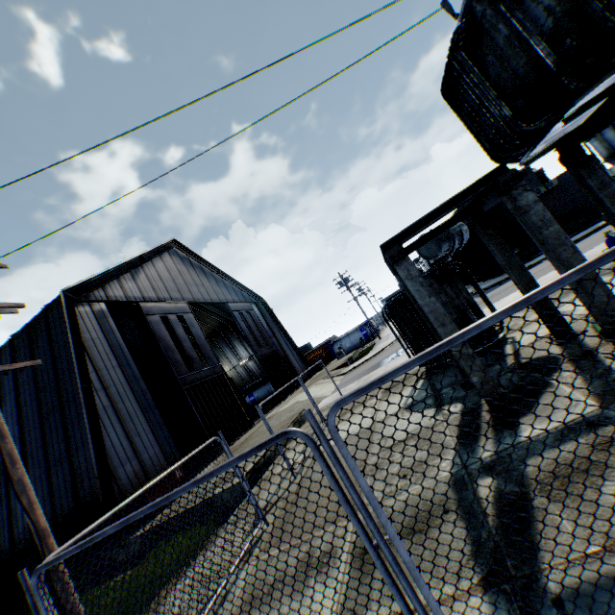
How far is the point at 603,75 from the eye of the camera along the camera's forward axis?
4.72 m

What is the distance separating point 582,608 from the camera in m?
2.22

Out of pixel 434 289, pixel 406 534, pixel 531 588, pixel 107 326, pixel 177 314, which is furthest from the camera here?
pixel 177 314

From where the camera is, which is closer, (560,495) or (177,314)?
(560,495)

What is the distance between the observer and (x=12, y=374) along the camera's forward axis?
1533 centimetres

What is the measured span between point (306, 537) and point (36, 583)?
142 inches

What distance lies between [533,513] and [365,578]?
6.66 feet

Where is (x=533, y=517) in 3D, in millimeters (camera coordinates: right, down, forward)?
(2307, 2140, 3135)

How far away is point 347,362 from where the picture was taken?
28891 millimetres

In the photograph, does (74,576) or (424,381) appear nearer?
(424,381)

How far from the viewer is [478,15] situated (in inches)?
224

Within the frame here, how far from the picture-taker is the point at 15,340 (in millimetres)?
15742

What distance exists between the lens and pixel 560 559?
2617 mm

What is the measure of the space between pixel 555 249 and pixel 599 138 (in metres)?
65.3

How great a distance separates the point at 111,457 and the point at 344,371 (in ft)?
58.8

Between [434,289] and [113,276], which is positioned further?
[113,276]

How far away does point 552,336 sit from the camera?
7.14m

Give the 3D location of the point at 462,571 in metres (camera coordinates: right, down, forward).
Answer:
(1.53, 2.60, 3.03)

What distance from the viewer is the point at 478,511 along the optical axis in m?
3.62

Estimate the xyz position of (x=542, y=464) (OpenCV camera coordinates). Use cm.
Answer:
(285, 191, 374)

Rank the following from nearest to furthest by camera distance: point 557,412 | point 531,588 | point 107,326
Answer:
point 531,588 < point 557,412 < point 107,326

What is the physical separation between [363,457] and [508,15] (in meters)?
8.62

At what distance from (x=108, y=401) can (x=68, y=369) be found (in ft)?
7.12
